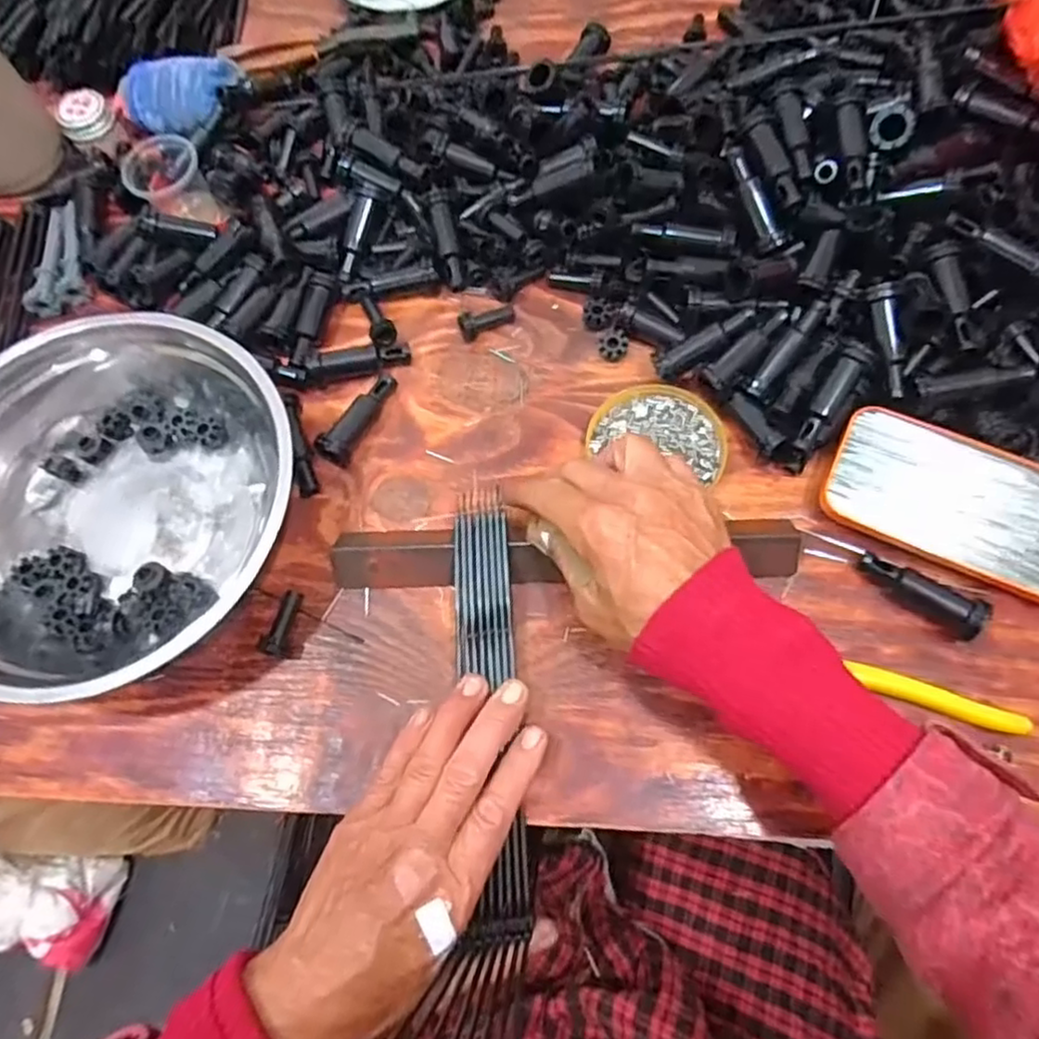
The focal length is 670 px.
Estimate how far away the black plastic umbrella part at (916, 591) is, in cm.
36.9
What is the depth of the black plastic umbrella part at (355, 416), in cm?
42.8
